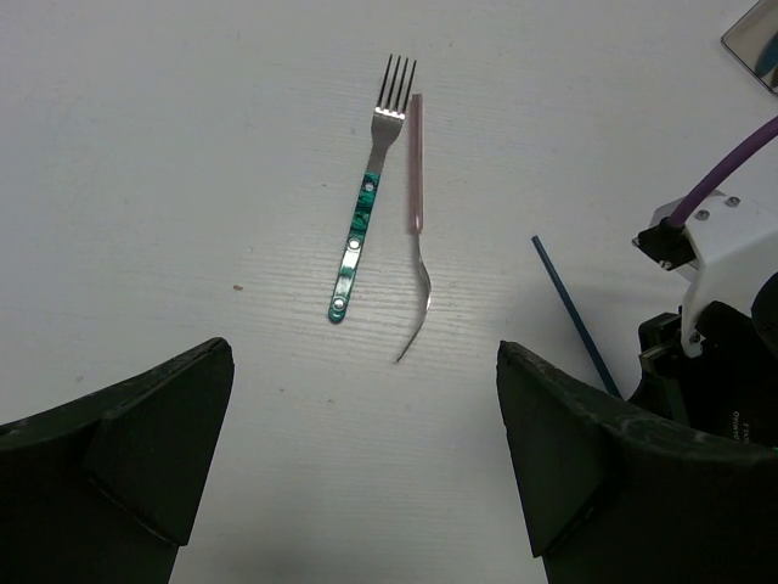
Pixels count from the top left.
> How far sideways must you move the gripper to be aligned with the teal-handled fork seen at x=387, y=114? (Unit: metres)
The left-right offset of the teal-handled fork with respect to the end effector is 0.009 m to the right.
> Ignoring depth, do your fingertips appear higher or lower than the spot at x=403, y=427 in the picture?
The fingertips are higher in the picture.
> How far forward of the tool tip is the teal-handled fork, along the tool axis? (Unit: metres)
To be level with the teal-handled fork, the gripper must still advance 0.273 m.
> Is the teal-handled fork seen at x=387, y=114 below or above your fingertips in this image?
The teal-handled fork seen at x=387, y=114 appears above the fingertips in the image.
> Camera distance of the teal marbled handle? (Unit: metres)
Along the camera's viewing axis, the teal marbled handle is 0.352 m out.
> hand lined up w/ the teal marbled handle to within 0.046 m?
no
